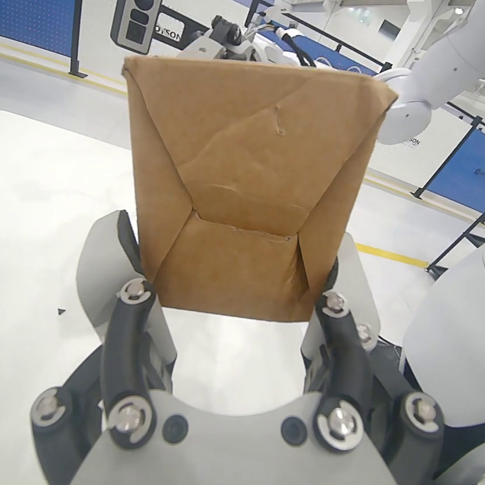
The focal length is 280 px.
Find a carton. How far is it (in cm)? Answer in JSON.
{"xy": [252, 156], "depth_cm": 8.6}
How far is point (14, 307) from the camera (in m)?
0.28
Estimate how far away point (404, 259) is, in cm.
211.7
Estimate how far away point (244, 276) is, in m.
0.10
